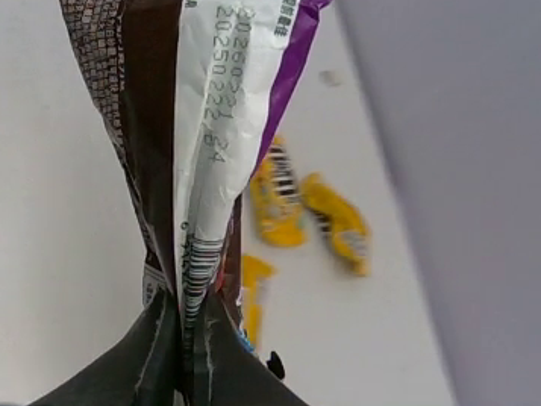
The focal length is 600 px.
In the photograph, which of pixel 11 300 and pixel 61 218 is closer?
pixel 11 300

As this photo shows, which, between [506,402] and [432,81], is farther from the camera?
[432,81]

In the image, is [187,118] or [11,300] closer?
[187,118]

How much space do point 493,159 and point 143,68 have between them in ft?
2.061

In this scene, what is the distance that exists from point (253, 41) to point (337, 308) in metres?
0.576

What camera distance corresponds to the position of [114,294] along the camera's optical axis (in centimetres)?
53.0

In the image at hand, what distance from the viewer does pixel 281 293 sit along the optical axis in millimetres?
632

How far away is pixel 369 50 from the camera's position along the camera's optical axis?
0.835m

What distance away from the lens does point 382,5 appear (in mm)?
814

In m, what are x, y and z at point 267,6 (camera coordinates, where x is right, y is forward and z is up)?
(-0.001, 0.113, 0.036)

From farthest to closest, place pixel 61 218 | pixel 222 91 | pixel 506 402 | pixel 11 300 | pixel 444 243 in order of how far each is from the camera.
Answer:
pixel 444 243
pixel 506 402
pixel 61 218
pixel 11 300
pixel 222 91

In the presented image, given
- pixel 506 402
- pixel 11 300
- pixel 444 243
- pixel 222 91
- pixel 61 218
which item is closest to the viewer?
pixel 222 91

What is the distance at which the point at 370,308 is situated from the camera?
0.691m

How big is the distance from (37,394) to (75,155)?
0.228 meters

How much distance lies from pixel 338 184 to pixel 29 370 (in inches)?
16.80

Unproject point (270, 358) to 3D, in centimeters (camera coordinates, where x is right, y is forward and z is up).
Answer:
(0.0, 59.0, -15.6)

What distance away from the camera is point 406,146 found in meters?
0.782

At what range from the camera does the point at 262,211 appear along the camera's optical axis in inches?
25.10

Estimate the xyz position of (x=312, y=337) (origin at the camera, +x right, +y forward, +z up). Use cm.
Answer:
(4.4, 63.1, -14.3)

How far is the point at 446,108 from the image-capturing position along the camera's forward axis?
0.735 metres

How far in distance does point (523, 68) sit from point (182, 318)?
624 mm

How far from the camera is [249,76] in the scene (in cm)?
11.4
